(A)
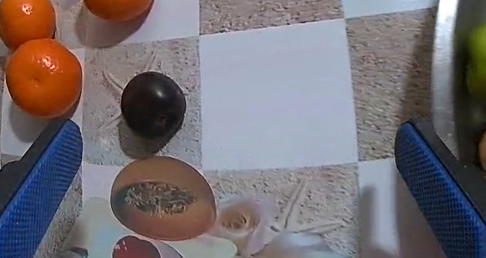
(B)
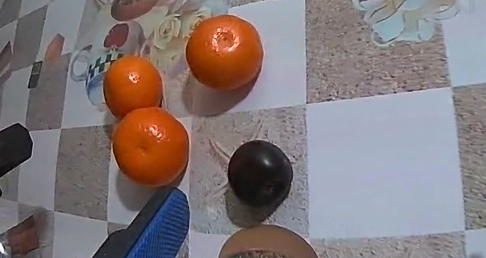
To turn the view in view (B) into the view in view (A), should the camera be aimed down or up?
down
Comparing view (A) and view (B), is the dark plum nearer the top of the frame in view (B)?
no
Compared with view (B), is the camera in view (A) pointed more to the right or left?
right
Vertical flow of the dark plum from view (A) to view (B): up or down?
down
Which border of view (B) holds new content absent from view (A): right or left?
left
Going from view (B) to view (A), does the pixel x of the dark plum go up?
no
